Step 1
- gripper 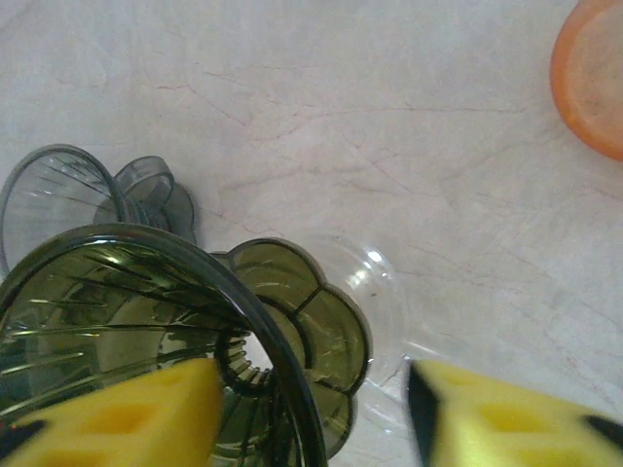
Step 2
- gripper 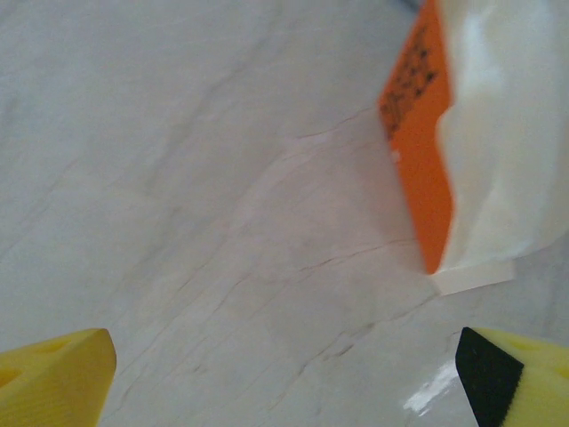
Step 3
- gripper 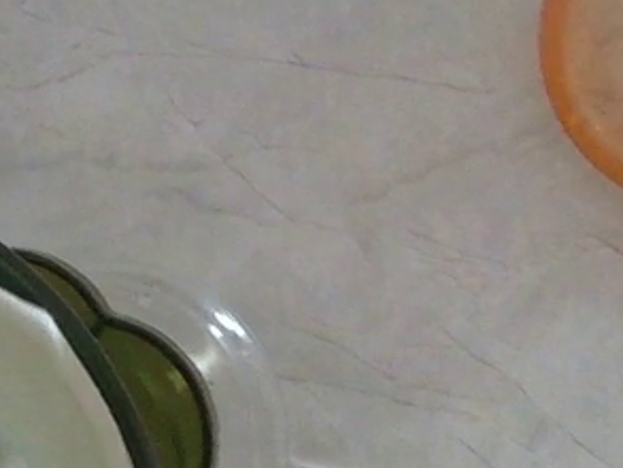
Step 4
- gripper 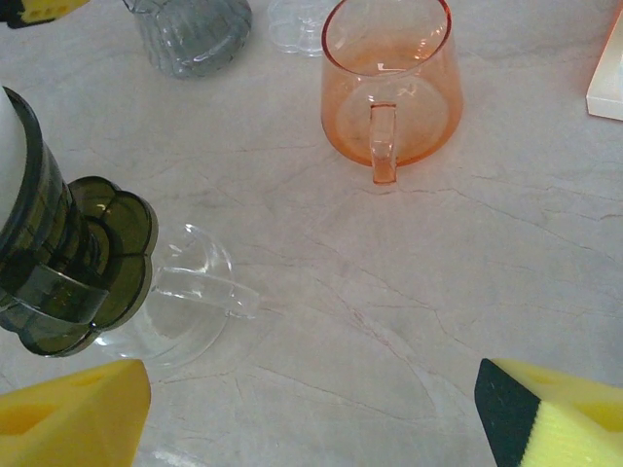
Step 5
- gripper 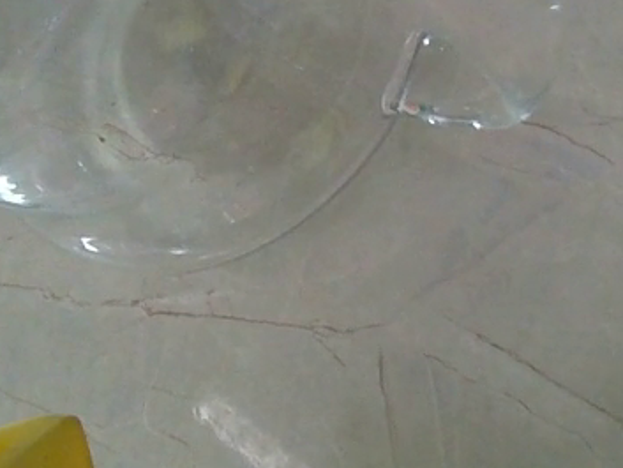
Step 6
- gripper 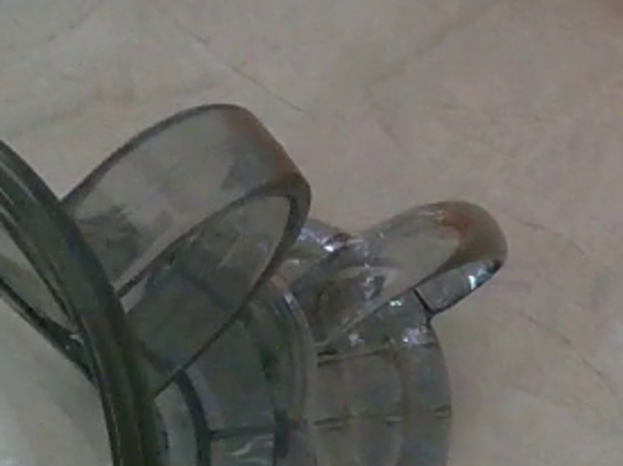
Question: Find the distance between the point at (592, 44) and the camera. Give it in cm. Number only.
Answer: 24.9

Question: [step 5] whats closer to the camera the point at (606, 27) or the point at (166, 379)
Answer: point at (606, 27)

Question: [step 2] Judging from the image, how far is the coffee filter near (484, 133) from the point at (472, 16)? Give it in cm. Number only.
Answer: 4.1

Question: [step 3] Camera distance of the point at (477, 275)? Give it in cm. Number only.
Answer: 26.4

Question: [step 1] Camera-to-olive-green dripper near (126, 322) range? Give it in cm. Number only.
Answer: 12.8

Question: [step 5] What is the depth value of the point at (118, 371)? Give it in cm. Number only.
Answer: 15.3

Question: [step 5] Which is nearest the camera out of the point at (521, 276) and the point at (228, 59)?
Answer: point at (521, 276)

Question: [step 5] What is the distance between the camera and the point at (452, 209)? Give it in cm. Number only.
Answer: 12.5

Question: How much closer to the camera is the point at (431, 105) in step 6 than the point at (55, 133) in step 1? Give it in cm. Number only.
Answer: 7.2

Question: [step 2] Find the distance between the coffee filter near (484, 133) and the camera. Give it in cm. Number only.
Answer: 13.1

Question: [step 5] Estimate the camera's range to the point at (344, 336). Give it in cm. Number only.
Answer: 13.1

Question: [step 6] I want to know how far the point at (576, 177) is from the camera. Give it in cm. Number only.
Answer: 24.5

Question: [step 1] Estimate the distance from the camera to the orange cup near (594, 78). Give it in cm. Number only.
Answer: 19.8

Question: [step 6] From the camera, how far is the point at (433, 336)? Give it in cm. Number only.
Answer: 24.8

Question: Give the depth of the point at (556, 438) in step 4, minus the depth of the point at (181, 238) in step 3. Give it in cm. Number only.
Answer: -20.2

